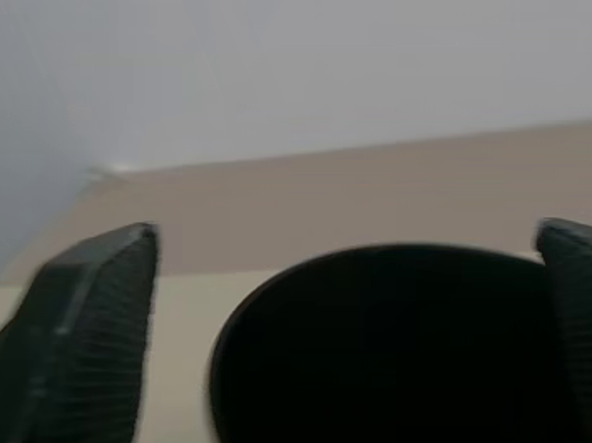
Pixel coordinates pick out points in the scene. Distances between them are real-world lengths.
How much is the distance from the point at (388, 114) to the point at (124, 246)?
47.5 cm.
How far away from the viewer does the point at (582, 323) sit?
8.5 cm.
Camera-to-point at (137, 371) range?
9.0 cm.
Quick one: the point at (375, 251) or the point at (587, 373), which is farther out from the camera?
The point at (375, 251).
what is distance of the point at (124, 246) to the camera
8.8 cm.
